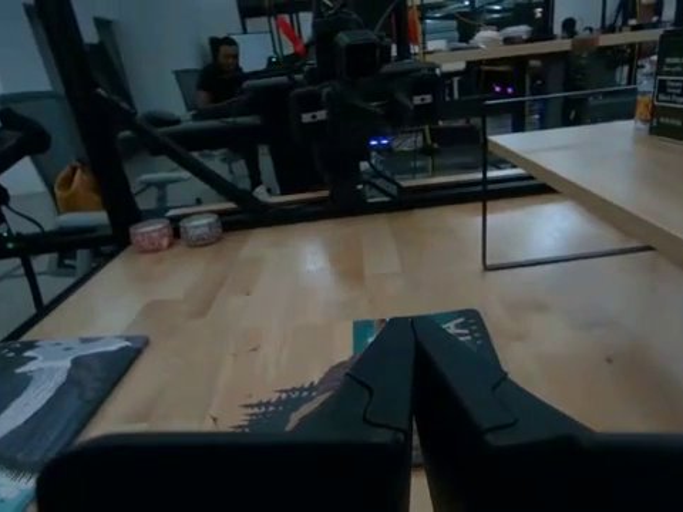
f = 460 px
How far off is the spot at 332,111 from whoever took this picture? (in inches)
21.4
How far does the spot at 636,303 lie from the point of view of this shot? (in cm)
40.9
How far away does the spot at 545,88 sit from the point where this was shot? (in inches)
96.0
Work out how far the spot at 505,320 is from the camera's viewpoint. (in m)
0.413
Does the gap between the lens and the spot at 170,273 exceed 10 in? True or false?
True.
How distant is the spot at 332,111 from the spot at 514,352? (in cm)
33.8
